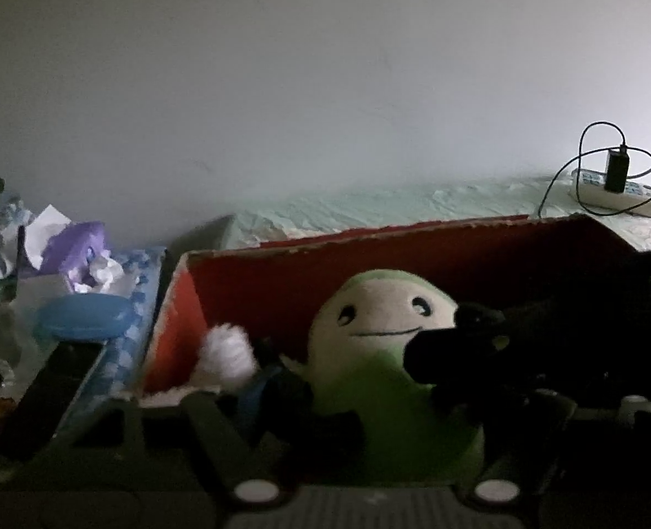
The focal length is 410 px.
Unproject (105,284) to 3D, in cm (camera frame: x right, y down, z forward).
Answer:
(-30.0, 2.5, 49.7)

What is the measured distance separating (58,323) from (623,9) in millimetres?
1065

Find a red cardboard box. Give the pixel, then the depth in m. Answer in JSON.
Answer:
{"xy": [476, 258], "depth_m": 0.280}

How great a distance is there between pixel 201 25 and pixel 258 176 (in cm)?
27.3

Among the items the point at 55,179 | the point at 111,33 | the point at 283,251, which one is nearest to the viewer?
the point at 283,251

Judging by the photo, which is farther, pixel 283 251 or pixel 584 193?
pixel 584 193

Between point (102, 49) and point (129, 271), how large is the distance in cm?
36.7

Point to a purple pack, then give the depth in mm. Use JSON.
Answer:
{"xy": [80, 247], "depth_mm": 515}

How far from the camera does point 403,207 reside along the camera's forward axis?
63.4cm

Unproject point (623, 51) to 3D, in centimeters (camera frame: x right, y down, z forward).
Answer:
(57.6, -44.0, 57.4)

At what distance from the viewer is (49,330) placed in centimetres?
40.0

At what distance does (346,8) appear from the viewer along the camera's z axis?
21.36 inches

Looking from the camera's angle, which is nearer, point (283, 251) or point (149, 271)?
point (283, 251)

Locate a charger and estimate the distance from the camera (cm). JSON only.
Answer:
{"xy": [617, 187], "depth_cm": 54.9}

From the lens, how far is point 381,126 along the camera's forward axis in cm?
64.5

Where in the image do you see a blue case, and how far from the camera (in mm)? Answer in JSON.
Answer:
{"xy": [86, 316], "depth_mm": 419}

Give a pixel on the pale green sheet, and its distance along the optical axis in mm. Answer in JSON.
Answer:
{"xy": [394, 209], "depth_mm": 625}

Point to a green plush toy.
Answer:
(394, 391)

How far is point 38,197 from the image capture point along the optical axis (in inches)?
24.97

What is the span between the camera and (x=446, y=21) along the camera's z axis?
558 mm

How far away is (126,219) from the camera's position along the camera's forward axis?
2.228 ft

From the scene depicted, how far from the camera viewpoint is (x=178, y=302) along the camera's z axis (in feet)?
0.751

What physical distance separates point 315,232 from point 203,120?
0.264 meters
